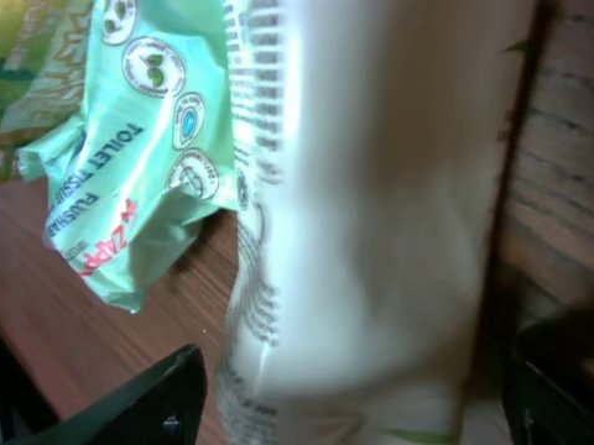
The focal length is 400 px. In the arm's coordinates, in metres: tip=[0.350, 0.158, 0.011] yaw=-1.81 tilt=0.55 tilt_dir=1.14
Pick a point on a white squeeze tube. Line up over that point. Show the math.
White squeeze tube: at (375, 80)
Going straight down, the gripper lands at: (353, 367)
Offset right in the picture ≈ 0.010 m
Offset up in the picture ≈ 0.063 m
Picture right, in the arm's axes = (cos(yaw), sin(yaw)) = (cos(-1.81), sin(-1.81)) = (-0.237, -0.972)
Picture up, in the arm's axes = (-sin(yaw), cos(yaw)) = (0.972, -0.237)
Move = offset right * picture right + offset up * picture up = 0.010 * (-0.237, -0.972) + 0.063 * (0.972, -0.237) = (0.059, -0.025) m
New position = tip + move = (0.350, 0.158) + (0.059, -0.025) = (0.409, 0.133) m
Distance to move = sqrt(0.059^2 + (-0.025)^2) = 0.064 m
Lined up to begin with (within 0.02 m)? 0.064 >= 0.02, so no
